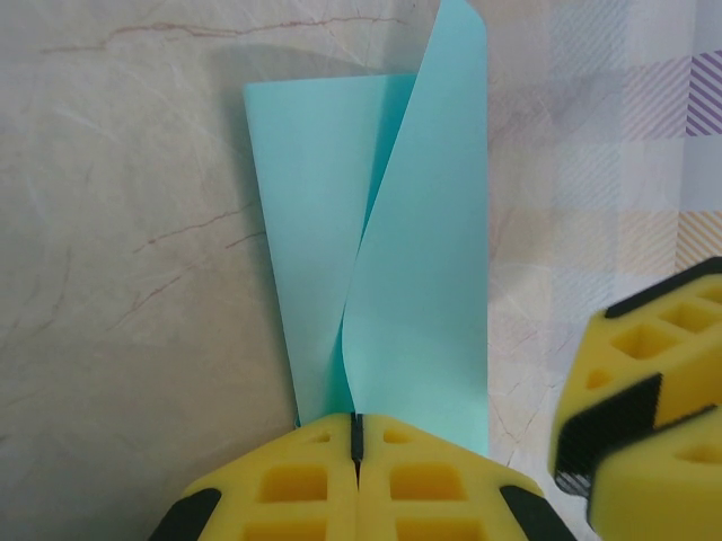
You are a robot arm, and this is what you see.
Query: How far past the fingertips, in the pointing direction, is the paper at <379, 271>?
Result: Looks like 0.7 in.
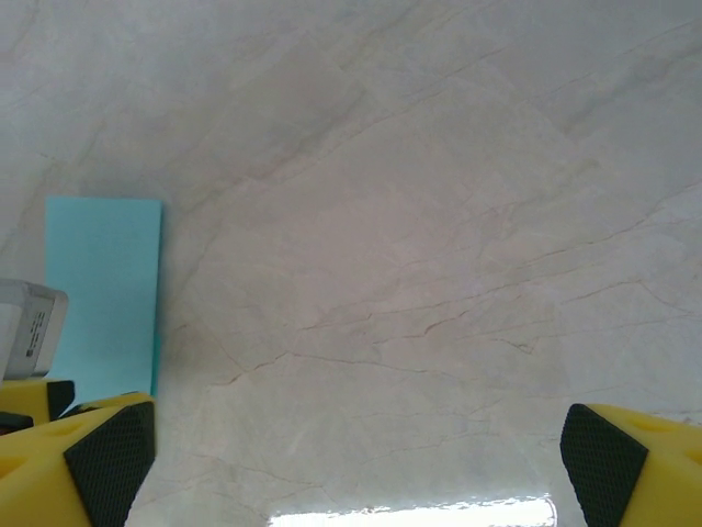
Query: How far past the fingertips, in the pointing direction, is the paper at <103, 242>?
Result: Looks like 9.5 in.
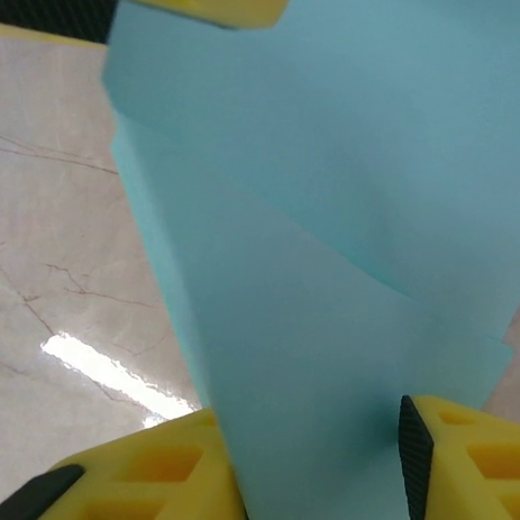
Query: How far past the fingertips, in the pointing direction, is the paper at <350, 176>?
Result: Looks like 0.9 in.
